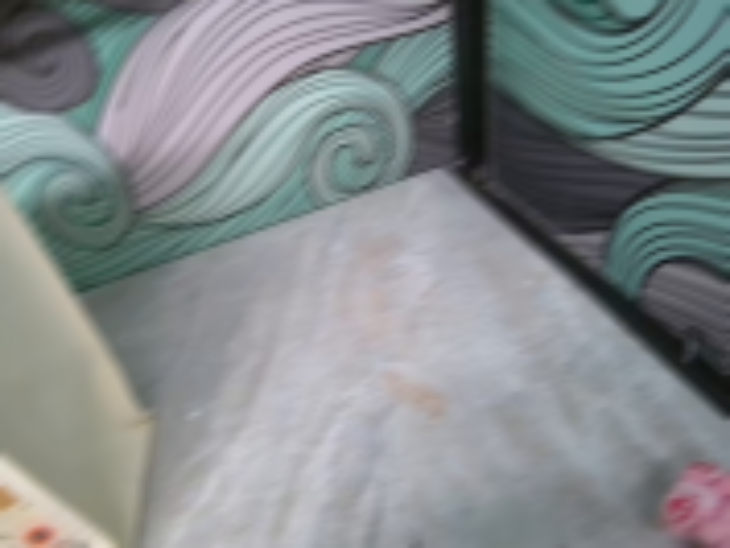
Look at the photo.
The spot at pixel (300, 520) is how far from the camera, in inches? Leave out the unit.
10.0

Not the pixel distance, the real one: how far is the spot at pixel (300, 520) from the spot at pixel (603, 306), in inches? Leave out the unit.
10.4

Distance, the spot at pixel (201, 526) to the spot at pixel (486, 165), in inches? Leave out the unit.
19.7

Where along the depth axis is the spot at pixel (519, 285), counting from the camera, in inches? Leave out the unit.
15.5

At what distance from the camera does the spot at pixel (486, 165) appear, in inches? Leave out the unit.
23.7

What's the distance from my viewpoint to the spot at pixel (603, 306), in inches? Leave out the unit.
14.5

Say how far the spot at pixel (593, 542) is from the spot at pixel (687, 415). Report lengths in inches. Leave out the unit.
4.0

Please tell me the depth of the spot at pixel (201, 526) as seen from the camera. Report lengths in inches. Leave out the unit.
10.1

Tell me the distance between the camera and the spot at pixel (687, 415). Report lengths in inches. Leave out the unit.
11.4

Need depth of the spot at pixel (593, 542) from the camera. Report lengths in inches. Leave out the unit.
9.2

